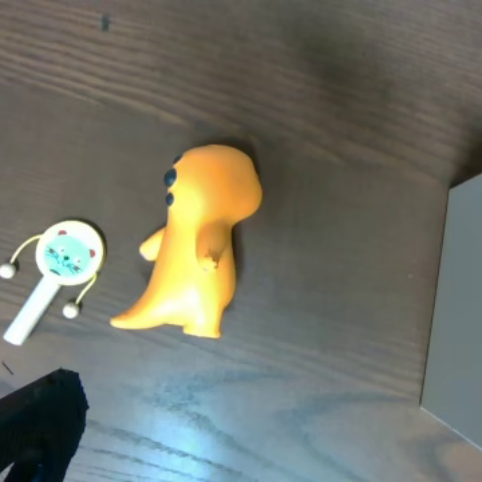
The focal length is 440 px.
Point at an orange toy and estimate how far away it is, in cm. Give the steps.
Location: (209, 180)
Opposite edges: (167, 322), (226, 146)
Size in pixels = √((226 - 167)² + (322 - 146)²) = 186 px
True size ≈ 12.9 cm
Distance from the camera = focal length · true size / size in pixels = 440 · 12.9 / 186 = 30.5 cm
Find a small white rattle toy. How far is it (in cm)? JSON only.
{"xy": [70, 248], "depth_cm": 33.7}
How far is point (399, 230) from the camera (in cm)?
36.8
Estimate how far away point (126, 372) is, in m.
0.34
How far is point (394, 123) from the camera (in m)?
0.38
